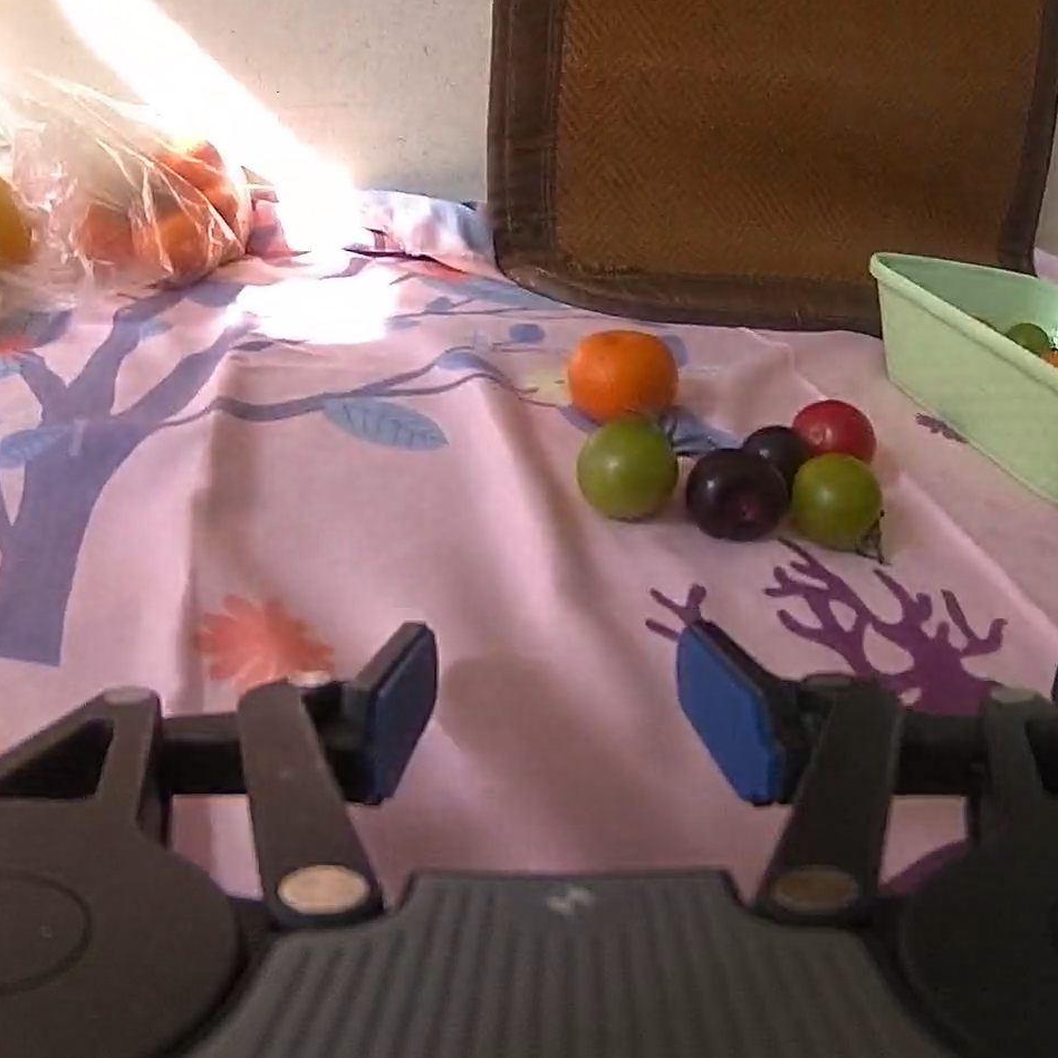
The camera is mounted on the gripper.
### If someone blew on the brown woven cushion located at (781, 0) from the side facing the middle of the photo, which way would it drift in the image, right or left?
right

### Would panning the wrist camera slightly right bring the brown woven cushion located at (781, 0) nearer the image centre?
yes

